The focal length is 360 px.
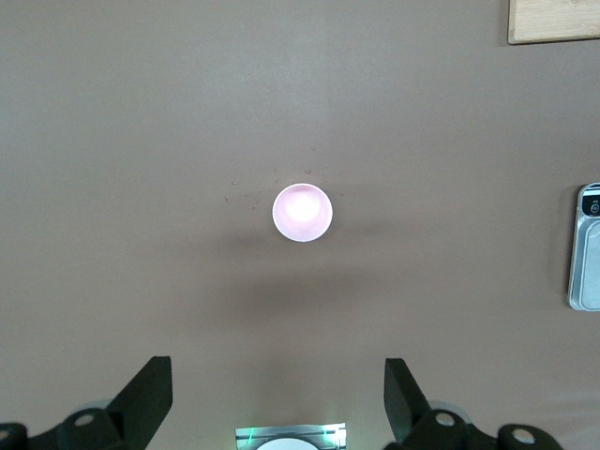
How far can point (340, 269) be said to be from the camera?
57.2 centimetres

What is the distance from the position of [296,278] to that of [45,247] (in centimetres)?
39.3

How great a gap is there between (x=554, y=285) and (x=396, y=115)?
378 millimetres

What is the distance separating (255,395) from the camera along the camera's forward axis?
2.037 feet

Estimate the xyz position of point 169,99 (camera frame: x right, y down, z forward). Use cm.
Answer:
(-18.9, -18.3, 51.1)

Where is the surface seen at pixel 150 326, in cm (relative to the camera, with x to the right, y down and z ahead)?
(-24.9, 15.9, 59.0)

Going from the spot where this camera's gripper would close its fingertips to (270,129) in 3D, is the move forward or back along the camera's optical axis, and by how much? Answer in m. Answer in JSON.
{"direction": "forward", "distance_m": 0.358}

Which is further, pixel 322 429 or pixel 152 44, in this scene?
pixel 322 429

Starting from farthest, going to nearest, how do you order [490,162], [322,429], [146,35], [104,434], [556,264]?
1. [322,429]
2. [556,264]
3. [490,162]
4. [146,35]
5. [104,434]

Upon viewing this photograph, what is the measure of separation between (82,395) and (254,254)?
39.2cm

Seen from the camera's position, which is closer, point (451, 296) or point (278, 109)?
point (278, 109)

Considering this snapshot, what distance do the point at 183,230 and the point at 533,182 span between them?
53.7 centimetres

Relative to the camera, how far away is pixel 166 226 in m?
0.553

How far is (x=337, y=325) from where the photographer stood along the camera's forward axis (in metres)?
0.593

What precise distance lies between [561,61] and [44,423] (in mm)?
1002

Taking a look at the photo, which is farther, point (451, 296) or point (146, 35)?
point (451, 296)

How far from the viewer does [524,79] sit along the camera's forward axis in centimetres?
51.2

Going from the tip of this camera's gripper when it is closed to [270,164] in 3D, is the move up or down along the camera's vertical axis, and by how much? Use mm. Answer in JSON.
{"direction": "up", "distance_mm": 157}

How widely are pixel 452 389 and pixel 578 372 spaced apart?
0.717 feet

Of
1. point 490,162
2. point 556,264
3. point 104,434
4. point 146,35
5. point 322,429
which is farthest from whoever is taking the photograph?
point 322,429

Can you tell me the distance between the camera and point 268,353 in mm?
603

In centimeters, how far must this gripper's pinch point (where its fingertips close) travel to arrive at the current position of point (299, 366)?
47.5

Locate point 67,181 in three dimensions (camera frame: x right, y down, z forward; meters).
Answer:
(-0.350, -0.071, 0.535)

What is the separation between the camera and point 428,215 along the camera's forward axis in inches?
21.82

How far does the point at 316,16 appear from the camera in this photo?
19.25 inches

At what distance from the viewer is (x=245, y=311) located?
1.922ft

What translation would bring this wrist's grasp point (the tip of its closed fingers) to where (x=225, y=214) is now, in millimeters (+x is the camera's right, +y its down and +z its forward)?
(-107, -85, 386)
